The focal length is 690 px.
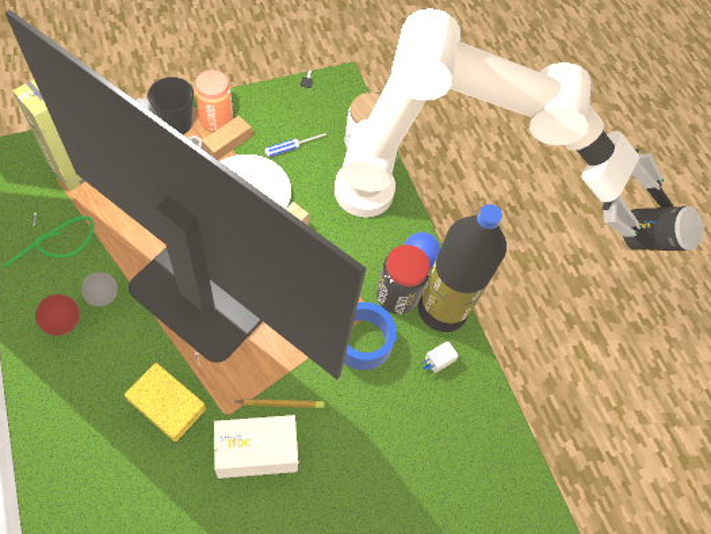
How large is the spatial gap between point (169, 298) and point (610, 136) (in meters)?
0.777

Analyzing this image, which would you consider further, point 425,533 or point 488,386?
point 488,386

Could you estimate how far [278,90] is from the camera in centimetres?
139.5

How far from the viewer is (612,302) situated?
80.61 inches

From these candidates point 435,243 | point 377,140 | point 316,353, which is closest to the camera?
point 316,353

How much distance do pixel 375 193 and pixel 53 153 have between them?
0.562m

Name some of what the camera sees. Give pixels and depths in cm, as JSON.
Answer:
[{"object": "box", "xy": [226, 137], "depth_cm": 128.6}, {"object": "monitor", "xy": [198, 222], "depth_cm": 92.7}, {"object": "sponge", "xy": [165, 403], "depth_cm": 103.7}, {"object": "can", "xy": [668, 228], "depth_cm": 115.2}]

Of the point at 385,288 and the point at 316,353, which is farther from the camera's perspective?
the point at 385,288

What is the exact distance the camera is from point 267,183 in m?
1.278

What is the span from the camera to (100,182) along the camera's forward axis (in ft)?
3.565

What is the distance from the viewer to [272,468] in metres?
1.007

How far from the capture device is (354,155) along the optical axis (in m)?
1.149

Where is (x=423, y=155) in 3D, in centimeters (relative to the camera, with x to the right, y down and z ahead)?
(22.0, -36.5, 223.5)

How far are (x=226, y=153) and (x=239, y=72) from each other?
1126mm

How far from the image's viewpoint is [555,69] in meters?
1.052

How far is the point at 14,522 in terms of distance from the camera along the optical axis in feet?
3.545

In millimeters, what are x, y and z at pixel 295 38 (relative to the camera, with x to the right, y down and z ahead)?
(-213, -817, 2424)

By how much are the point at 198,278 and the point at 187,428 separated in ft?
0.759
